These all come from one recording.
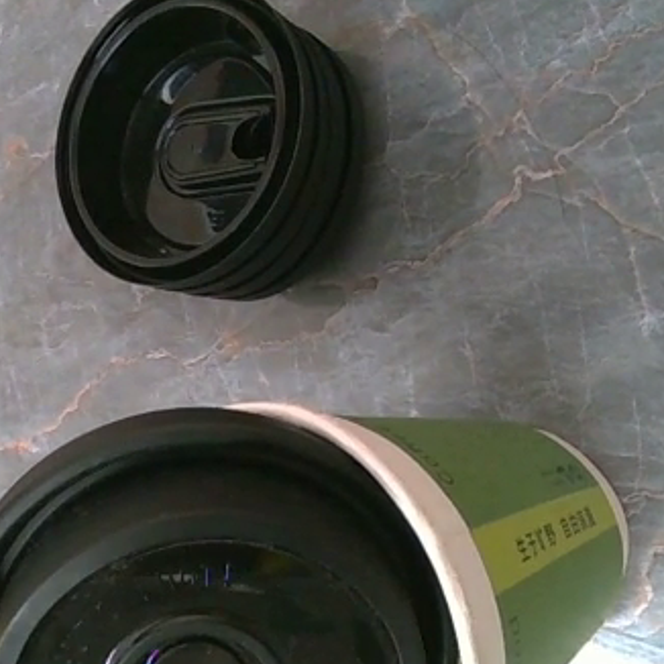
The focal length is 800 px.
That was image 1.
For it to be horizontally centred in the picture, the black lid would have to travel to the right.
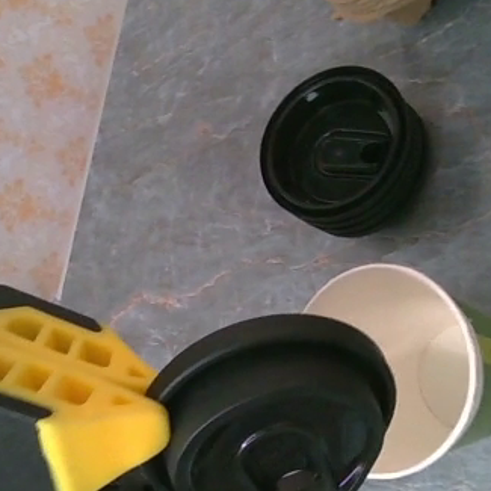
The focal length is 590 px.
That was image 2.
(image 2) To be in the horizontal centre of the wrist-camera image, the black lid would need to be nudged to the left.
